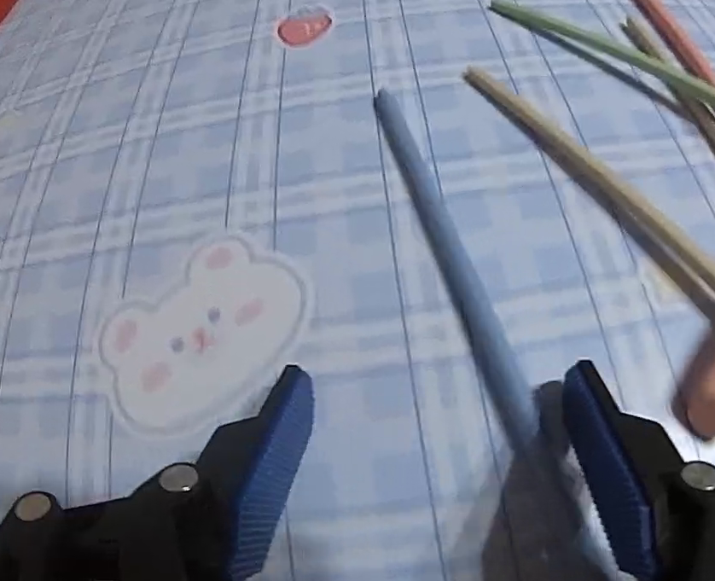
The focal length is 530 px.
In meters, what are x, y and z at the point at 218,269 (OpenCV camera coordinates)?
(-0.041, -0.006, 0.153)

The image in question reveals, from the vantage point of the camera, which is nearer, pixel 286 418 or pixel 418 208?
pixel 286 418

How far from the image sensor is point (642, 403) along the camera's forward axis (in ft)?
0.379

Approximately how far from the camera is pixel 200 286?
0.152m

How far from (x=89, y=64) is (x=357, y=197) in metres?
0.174

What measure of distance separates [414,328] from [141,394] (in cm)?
7.9

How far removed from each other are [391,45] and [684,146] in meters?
0.118

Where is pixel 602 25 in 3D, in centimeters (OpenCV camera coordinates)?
(10.2, -11.3, 18.5)

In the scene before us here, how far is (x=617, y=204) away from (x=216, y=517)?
13.5 cm

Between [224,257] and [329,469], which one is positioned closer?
[329,469]

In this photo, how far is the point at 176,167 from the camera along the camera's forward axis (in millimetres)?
176

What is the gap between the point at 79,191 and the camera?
180 mm

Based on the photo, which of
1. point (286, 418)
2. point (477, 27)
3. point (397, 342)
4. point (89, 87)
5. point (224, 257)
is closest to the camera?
point (286, 418)

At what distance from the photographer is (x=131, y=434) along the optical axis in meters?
0.133

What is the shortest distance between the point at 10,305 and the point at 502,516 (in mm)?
172

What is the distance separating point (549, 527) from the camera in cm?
10.7

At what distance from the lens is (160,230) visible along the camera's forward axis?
0.164 m

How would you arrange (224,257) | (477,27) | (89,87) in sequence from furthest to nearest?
(89,87) > (477,27) > (224,257)

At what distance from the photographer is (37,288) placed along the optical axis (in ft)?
0.530

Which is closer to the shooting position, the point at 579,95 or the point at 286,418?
the point at 286,418

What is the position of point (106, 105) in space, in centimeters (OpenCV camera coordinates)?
(-11.4, -7.8, 20.3)

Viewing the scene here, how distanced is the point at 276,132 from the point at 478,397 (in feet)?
0.368

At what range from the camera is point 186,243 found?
0.159 meters
